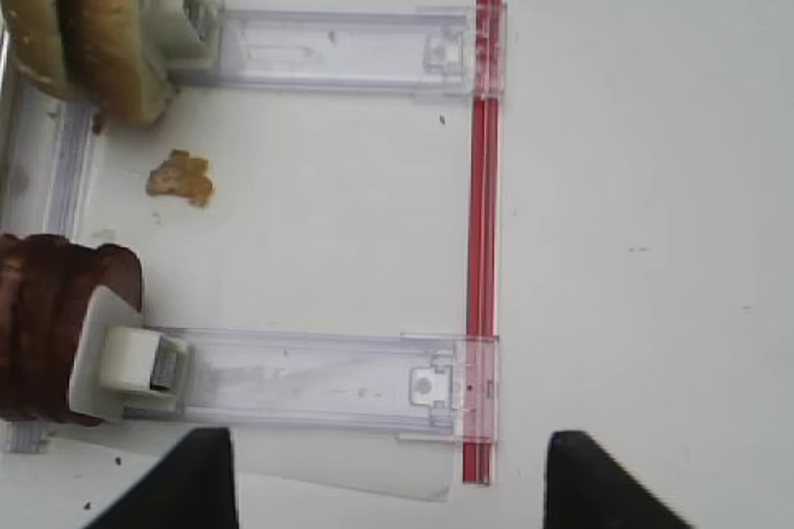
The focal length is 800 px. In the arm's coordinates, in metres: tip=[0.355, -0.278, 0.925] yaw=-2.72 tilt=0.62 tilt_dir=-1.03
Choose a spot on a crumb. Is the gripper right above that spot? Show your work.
Crumb: at (180, 175)
Where the gripper would land: (428, 478)
Offset right in the image: about -0.096 m
Offset up in the image: about 0.115 m
Image right, in the arm's axes = (cos(yaw), sin(yaw)) = (cos(-2.72), sin(-2.72)) = (-0.912, -0.409)
Image up, in the arm's axes = (-sin(yaw), cos(yaw)) = (0.409, -0.912)
Move = offset right * image right + offset up * image up = -0.096 * (-0.912, -0.409) + 0.115 * (0.409, -0.912) = (0.135, -0.066) m
Target = tip + move = (0.355, -0.278) + (0.135, -0.066) = (0.490, -0.344) m
Distance to move = sqrt(0.135^2 + (-0.066)^2) = 0.150 m
Lined up (within 0.02 m)? 0.150 >= 0.02, so no
